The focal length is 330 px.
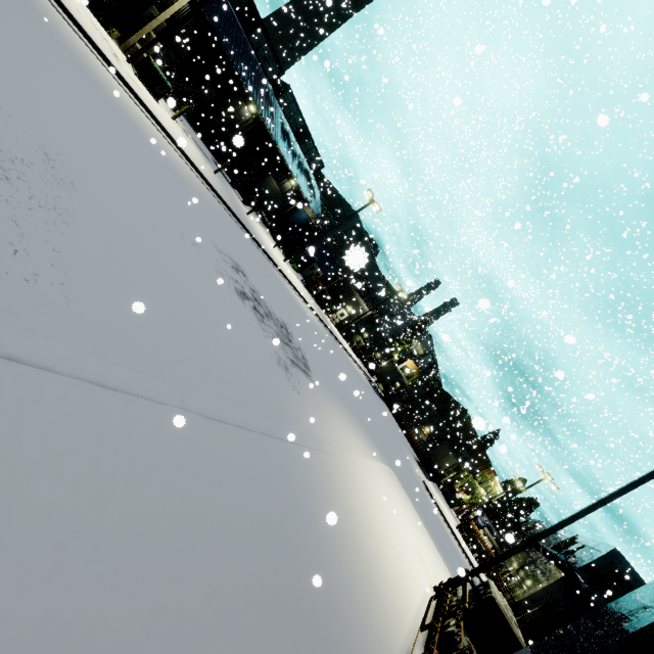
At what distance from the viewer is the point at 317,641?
398cm

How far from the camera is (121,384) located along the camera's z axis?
3473 millimetres

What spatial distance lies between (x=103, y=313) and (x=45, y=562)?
3067 millimetres

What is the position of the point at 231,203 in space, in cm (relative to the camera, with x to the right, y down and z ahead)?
(-604, -778, 2067)

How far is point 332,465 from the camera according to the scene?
848 cm

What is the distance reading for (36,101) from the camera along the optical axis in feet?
20.0

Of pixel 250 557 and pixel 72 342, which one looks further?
pixel 250 557

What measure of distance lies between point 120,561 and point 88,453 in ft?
2.88

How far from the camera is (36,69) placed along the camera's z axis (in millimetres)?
6863

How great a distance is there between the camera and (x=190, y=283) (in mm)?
7695

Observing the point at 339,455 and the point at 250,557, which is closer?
the point at 250,557

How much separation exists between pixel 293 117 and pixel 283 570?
147ft

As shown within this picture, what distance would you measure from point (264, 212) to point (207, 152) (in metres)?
15.8

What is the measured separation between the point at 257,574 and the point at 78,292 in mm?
4038

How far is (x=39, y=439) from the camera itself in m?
2.46

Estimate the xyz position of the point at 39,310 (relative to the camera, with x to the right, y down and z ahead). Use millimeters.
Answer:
(-3043, -178, 3459)

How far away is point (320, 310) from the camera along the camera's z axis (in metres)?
36.8

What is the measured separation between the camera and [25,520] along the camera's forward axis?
210cm

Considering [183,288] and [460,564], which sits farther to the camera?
[460,564]

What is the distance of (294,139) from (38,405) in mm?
43115

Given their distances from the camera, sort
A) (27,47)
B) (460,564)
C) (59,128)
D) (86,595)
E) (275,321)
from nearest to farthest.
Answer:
(86,595)
(59,128)
(27,47)
(275,321)
(460,564)

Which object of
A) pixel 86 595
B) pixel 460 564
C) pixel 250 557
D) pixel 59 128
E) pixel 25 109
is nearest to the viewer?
pixel 86 595

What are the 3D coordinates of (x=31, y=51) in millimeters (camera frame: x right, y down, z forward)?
(-6502, -6053, 7188)
